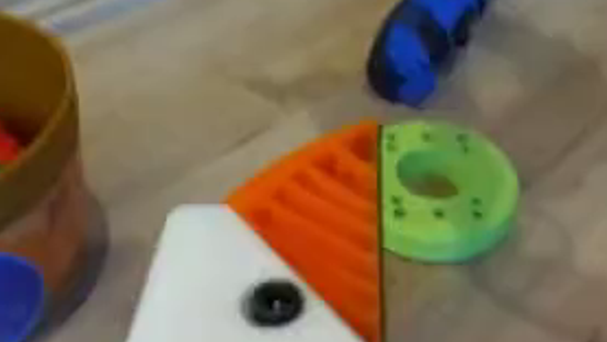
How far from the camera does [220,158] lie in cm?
44.1

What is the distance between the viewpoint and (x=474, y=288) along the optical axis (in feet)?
1.224

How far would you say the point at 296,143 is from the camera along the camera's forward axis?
45.0 centimetres

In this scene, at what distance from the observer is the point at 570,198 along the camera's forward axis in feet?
1.368

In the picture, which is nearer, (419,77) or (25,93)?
(25,93)

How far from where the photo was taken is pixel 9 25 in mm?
358

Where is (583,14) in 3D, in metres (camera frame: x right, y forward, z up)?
(0.204, 0.560, 0.114)

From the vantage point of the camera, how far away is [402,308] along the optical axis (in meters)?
0.365

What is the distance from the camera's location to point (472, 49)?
20.60 inches

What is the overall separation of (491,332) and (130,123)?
23.3cm

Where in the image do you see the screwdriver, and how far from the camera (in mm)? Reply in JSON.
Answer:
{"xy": [430, 27], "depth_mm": 480}

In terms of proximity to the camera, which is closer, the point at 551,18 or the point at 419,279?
the point at 419,279

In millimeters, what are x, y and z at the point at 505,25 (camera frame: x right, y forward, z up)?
(143, 548, 103)

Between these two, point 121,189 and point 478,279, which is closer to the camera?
point 478,279

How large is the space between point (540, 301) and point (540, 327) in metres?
0.015

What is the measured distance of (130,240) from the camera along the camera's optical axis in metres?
0.397

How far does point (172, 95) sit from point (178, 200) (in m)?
0.091

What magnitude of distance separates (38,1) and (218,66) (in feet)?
0.412
